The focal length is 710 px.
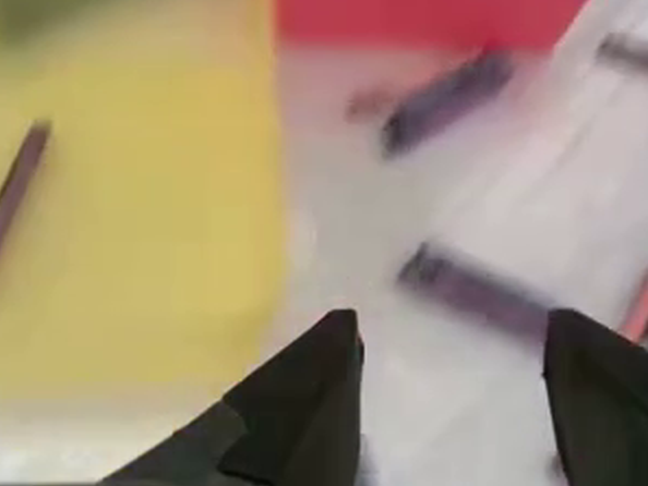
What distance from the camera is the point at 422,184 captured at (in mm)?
339

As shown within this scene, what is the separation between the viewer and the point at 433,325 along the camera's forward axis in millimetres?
296

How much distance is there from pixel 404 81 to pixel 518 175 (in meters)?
0.079

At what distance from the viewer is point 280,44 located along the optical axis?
378mm

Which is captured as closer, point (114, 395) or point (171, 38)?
point (114, 395)

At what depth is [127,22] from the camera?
34.7 cm

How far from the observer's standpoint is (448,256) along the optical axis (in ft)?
1.036

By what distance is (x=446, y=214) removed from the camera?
1.083ft

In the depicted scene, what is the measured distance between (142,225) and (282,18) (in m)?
0.132

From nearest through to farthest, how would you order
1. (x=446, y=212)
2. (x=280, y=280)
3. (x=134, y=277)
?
(x=280, y=280), (x=134, y=277), (x=446, y=212)

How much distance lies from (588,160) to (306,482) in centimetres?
32.8

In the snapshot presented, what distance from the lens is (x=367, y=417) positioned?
0.887 ft

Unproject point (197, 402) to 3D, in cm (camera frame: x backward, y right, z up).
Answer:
(-26.8, -4.6, -5.9)

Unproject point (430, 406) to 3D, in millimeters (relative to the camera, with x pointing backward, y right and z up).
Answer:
(-275, 42, -64)

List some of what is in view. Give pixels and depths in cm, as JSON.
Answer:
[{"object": "yellow tray", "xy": [77, 151], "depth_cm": 32.7}]

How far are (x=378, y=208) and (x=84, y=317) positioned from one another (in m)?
0.134

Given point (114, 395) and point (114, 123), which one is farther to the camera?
point (114, 123)

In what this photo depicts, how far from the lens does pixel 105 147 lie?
33.0cm
